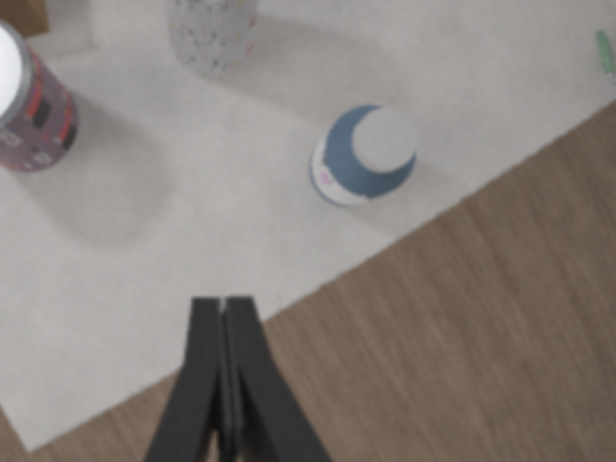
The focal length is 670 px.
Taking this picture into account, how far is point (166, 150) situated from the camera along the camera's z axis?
41.7cm

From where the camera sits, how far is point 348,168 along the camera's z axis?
34.5cm

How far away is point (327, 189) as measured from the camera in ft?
1.300

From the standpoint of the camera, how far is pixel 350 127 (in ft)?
1.121

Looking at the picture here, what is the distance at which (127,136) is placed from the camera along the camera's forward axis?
0.414 meters

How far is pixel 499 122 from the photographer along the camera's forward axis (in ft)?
1.467

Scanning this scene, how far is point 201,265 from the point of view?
416 mm

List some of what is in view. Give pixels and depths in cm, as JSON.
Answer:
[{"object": "plug", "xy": [605, 56], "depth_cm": 45.4}, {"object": "bottle", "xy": [364, 155], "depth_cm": 32.2}]

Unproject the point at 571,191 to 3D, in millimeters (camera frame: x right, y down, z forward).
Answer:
(601, -91, 1449)

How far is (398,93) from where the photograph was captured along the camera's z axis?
439mm
